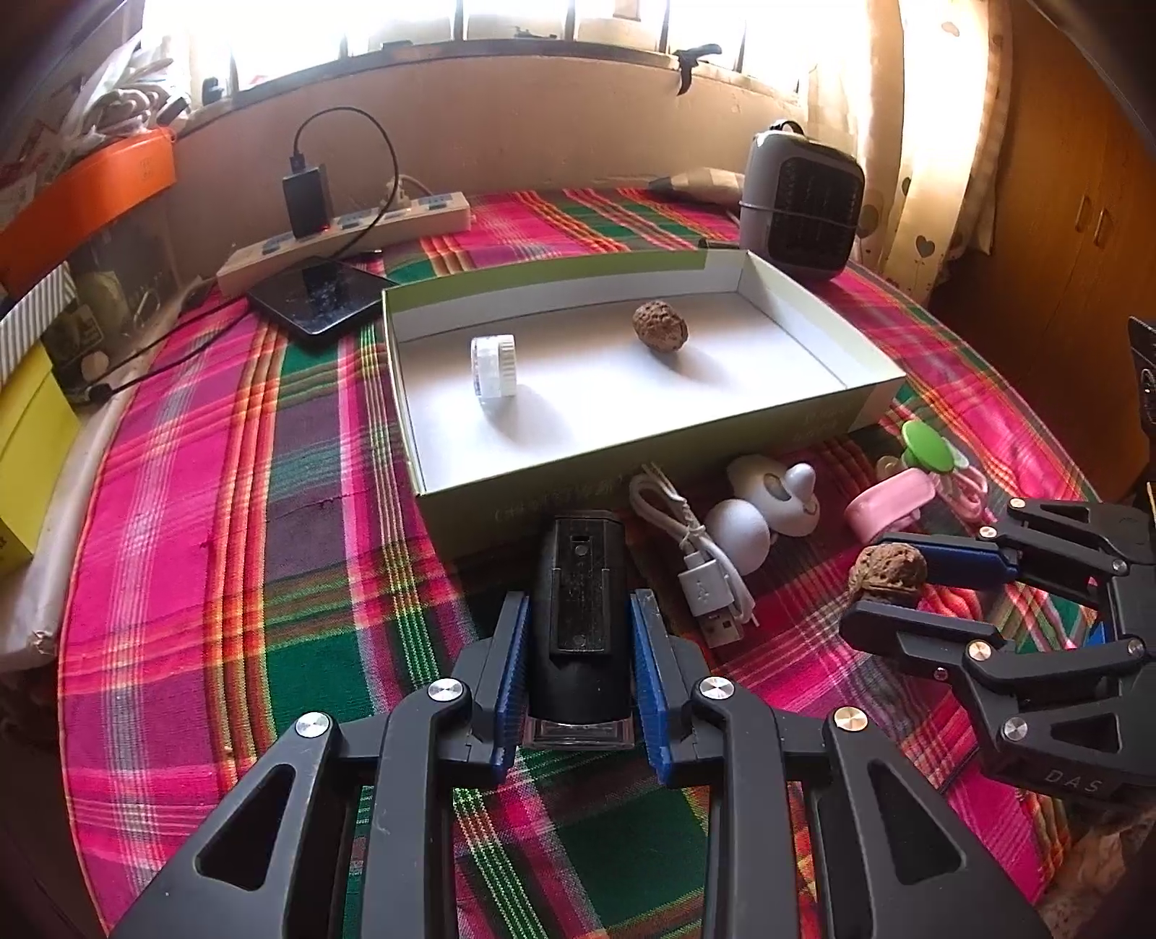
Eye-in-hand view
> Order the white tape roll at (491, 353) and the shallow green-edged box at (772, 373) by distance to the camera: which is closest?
the white tape roll
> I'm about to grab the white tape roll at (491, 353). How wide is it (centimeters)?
1.9 centimetres
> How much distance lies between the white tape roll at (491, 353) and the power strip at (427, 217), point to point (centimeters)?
26.4 centimetres
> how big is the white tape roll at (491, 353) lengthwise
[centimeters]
2.7 centimetres
